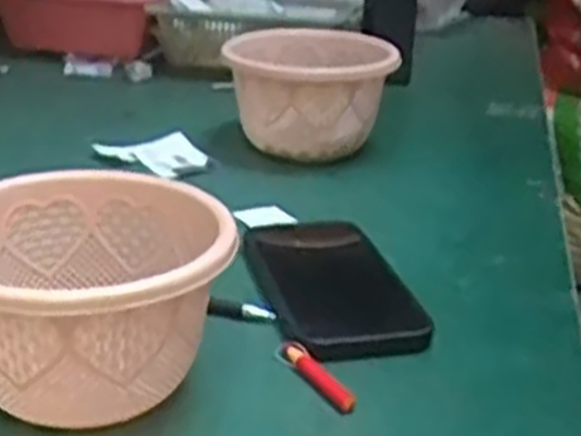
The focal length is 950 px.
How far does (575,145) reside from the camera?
2071mm

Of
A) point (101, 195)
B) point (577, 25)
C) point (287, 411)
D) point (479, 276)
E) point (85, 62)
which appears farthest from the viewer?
point (577, 25)

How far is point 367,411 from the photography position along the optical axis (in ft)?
1.540

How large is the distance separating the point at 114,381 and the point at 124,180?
127mm

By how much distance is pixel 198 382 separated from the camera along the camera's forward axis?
0.485 m

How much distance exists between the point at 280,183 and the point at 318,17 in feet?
1.110

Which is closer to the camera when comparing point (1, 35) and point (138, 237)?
point (138, 237)

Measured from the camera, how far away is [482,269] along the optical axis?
626 mm

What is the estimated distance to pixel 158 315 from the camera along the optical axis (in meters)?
0.413

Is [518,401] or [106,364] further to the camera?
[518,401]

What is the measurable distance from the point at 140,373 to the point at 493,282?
259 mm

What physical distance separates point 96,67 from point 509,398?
657 millimetres

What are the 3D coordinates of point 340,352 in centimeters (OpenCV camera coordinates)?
(2.7, 7.3, 51.7)

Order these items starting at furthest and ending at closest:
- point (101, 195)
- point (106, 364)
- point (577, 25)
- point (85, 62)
point (577, 25) > point (85, 62) > point (101, 195) > point (106, 364)

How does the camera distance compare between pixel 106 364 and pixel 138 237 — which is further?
pixel 138 237

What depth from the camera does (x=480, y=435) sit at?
0.462 metres

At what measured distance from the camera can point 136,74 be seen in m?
0.990

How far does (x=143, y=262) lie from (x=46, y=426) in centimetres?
11.0

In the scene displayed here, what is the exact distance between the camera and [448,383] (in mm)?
502

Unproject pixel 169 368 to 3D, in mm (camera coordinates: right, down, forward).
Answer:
(-56, 70, 441)

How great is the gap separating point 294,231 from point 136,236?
7.76 inches

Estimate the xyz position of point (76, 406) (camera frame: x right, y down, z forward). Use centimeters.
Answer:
(-9.8, 8.6, 42.9)

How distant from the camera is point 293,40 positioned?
33.18 inches
